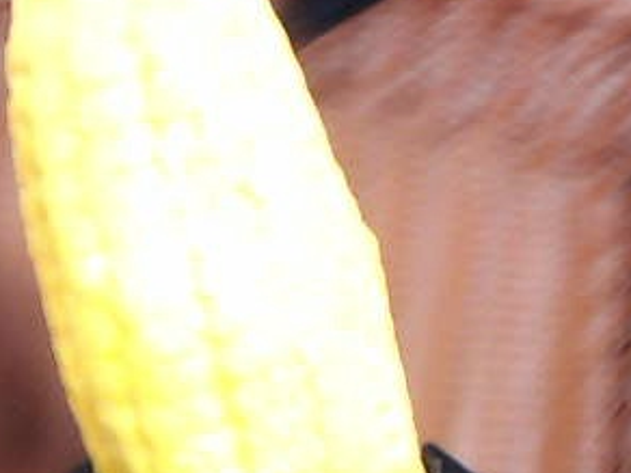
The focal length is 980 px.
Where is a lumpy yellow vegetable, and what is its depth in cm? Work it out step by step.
Position in the image: (212, 344)
Edge pixels: (68, 394), (389, 315)
Span in the image = √((389 - 68)² + (394 - 315)²) = 331 px
True span ≈ 3.5 cm
Distance from the camera = focal length × true span / span in the image = 980 × 3.5 / 331 = 10.4 cm
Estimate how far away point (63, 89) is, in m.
0.10
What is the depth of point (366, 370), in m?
0.10
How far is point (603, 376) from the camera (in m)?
0.31
